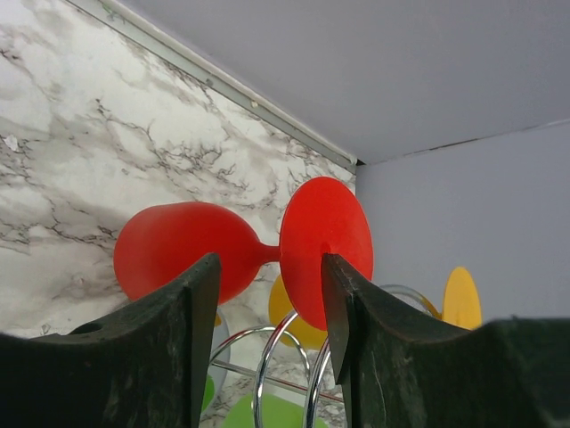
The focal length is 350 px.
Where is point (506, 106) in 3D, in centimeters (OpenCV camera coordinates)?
(30.7, -15.2, 48.4)

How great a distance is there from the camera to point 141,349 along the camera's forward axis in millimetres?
64

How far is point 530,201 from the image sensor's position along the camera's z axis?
51.1cm

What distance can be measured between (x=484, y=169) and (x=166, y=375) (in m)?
0.609

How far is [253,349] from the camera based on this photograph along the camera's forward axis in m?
0.440

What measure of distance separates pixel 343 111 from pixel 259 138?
0.471 feet

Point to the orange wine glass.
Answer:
[460,299]

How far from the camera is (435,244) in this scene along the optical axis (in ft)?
1.939

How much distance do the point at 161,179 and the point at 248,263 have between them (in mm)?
204

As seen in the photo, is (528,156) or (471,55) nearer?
(471,55)

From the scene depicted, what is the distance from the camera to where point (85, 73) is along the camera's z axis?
0.323 meters

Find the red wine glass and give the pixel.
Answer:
[169, 241]

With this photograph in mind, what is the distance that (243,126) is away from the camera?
467 millimetres

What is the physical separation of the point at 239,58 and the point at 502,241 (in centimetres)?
46.0

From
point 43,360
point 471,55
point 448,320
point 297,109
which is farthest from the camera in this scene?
point 297,109

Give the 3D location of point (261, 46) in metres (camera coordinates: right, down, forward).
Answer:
(-0.030, -0.201, 0.416)

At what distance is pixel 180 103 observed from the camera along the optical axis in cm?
39.6

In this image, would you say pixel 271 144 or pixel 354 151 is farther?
pixel 354 151

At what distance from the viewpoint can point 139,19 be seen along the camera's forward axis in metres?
0.370
